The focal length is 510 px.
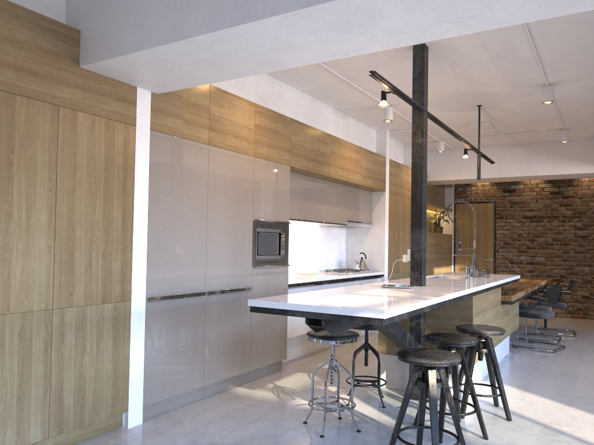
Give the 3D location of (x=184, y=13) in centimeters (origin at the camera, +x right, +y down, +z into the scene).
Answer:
(-57, -110, 261)

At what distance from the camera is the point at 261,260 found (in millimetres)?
4641

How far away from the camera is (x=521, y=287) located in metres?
6.32

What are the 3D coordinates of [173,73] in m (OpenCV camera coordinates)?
(-0.75, -0.96, 3.13)

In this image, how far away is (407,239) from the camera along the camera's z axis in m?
7.97

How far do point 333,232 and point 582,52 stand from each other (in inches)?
147

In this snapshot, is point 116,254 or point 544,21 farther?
point 544,21

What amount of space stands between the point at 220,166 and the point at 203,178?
0.22m

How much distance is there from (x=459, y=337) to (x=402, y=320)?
1010mm

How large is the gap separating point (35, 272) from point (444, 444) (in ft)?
8.57

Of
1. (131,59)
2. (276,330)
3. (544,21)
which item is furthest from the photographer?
(276,330)

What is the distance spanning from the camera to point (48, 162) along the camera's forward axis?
2.88 m

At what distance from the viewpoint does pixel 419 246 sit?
4117mm

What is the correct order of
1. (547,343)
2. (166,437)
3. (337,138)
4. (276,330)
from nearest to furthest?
(166,437)
(276,330)
(337,138)
(547,343)

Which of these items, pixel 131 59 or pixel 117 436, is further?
pixel 117 436

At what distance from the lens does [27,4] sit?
9.62ft

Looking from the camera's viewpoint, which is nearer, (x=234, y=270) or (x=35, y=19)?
(x=35, y=19)

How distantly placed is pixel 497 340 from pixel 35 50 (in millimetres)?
4509

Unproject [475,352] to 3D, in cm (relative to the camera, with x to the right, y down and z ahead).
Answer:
(131, 89, 377)

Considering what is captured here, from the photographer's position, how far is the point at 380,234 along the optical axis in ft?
23.7

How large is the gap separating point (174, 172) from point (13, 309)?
1.44 m

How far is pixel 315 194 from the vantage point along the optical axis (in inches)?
232

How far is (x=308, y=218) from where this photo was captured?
18.9 ft
